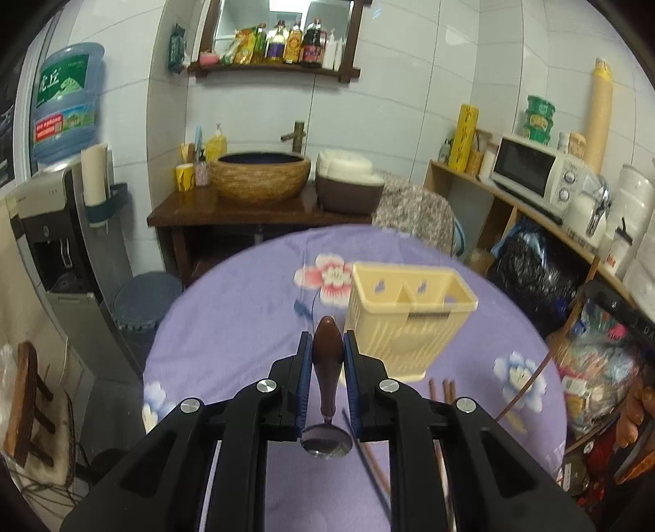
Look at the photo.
Operator: The draped chair at pixel x=413, y=212 or the basin at pixel x=263, y=176: which one is farther away from the camera?
Robot: Probably the draped chair.
Operator: The spoon at pixel x=326, y=356 or the microwave at pixel x=531, y=172: which one is farther away from the camera?
Robot: Probably the microwave.
Operator: The purple flowered tablecloth at pixel x=245, y=327 or the cream plastic utensil caddy at pixel x=409, y=315: which one is farther away from the camera?
Robot: Probably the purple flowered tablecloth.
Operator: Pixel x=522, y=361 or pixel x=150, y=408: which one is farther away from the camera?
Robot: Probably pixel x=522, y=361.
Operator: Pixel x=364, y=469 or pixel x=500, y=401: which one is farther away from the camera?
Robot: Probably pixel x=500, y=401.
Operator: Pixel x=261, y=336 or pixel x=141, y=125: which one is farther away from the camera?
Robot: Probably pixel x=141, y=125.
